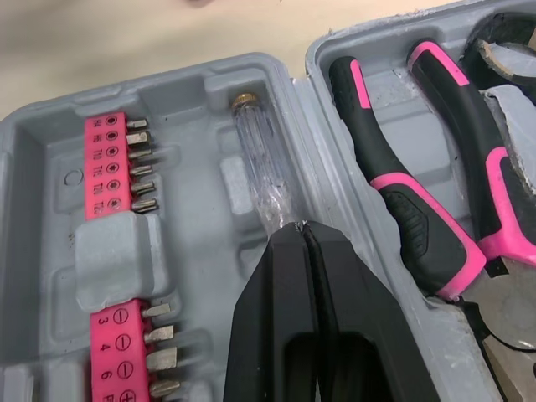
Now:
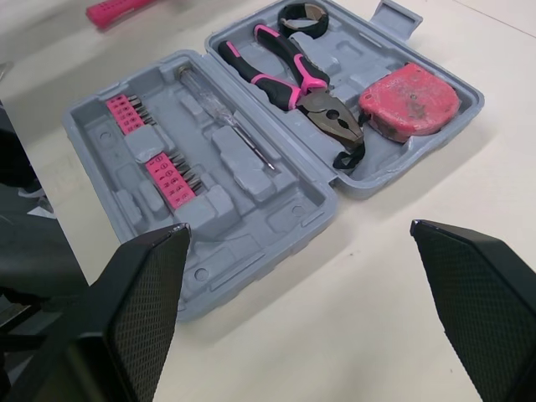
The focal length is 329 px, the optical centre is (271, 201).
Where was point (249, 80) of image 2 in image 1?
[371, 178]
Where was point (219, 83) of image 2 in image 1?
[307, 160]
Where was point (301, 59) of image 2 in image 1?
[504, 165]
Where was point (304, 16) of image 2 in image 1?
[523, 42]
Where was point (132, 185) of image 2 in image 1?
[54, 348]
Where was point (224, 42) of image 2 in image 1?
[345, 59]
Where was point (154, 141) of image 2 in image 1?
[126, 266]
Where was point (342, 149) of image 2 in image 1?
out of view
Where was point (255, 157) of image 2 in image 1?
out of view
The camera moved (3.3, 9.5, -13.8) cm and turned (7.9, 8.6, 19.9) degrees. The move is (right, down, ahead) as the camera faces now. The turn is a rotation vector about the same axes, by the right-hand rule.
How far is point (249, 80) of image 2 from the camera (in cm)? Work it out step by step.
In image 1: (371, 178)
Lens distortion: small
Corrected for the turn = (371, 178) rotated by (-7.9, -8.6, -19.9) degrees = (314, 199)
Disparity in y = 199 - 80 = 119 px
Pixels from centre = 199 - 201 = -2 px
Depth = (focal length * move down - pixels from centre * move ahead) / disparity = (329 * 9.5 - (-2) * (-13.8)) / 119 = (3125.5 - 27.6) / 119 = 3097.9 / 119 = 26.0 cm
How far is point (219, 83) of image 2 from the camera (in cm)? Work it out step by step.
In image 1: (307, 160)
Lens distortion: small
Corrected for the turn = (307, 160) rotated by (-7.9, -8.6, -19.9) degrees = (250, 204)
Disparity in y = 204 - 83 = 121 px
Pixels from centre = 204 - 201 = 3 px
Depth = (focal length * move down - pixels from centre * move ahead) / disparity = (329 * 9.5 - 3 * (-13.8)) / 121 = (3125.5 - (-41.4)) / 121 = 3166.9 / 121 = 26.2 cm
